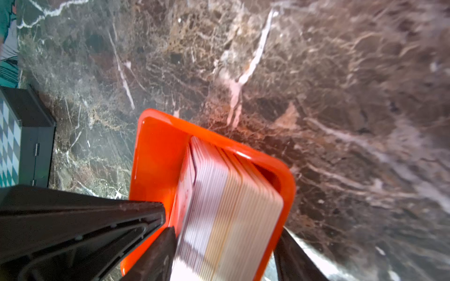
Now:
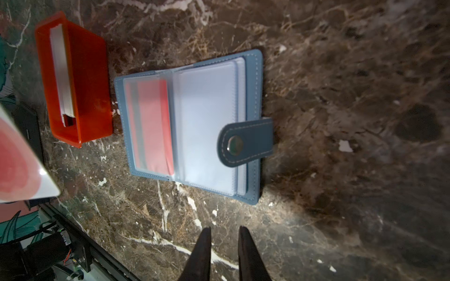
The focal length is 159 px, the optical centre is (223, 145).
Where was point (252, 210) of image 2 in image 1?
out of view
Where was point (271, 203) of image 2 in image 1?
out of view
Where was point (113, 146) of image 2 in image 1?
out of view
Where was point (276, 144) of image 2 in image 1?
out of view
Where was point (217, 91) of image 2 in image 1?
out of view
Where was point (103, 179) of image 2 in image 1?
out of view
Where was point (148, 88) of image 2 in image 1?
out of view
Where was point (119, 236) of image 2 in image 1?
out of view
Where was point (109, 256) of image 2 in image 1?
out of view
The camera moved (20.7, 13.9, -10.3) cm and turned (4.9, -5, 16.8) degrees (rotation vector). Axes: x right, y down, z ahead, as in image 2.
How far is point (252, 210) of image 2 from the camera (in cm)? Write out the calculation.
Match in image 1: out of view, so can't triangulate
Depth ≈ 13.1 cm
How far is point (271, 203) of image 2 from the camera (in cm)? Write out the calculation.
Match in image 1: out of view, so can't triangulate
Depth ≈ 12.2 cm
